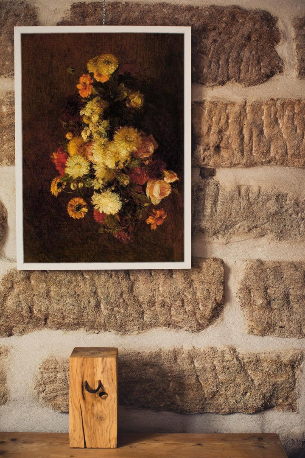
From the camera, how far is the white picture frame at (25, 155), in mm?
1229 millimeters

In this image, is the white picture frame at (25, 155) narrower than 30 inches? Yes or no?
Yes

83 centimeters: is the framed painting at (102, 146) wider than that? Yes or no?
No

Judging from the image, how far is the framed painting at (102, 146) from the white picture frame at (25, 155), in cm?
15.7 centimeters

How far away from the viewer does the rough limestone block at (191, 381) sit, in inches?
48.9 inches

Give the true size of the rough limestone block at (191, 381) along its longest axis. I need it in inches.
20.8 inches

